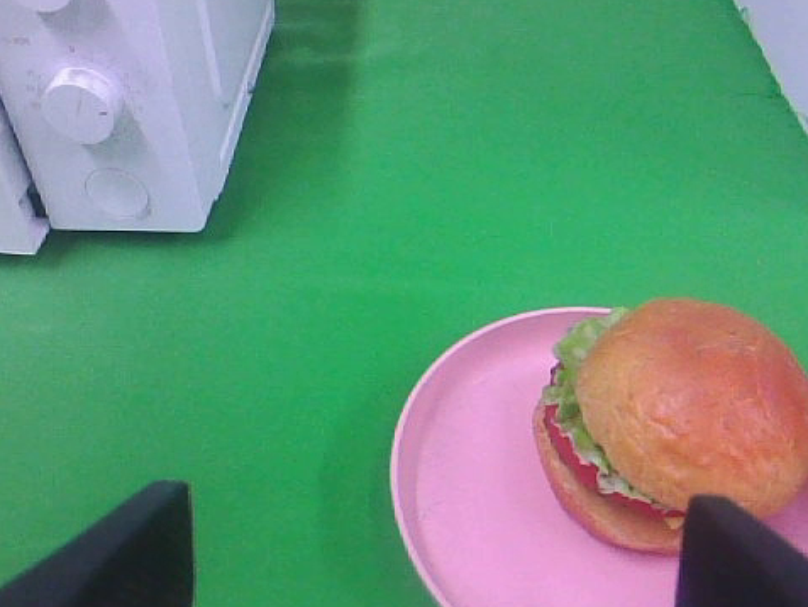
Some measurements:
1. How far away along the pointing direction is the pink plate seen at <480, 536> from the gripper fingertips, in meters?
about 0.221 meters
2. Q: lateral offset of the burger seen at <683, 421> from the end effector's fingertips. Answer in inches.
right: 3.8 inches
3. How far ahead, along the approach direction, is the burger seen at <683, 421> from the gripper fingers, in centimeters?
about 19.0 centimeters
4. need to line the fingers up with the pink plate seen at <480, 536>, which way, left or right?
right
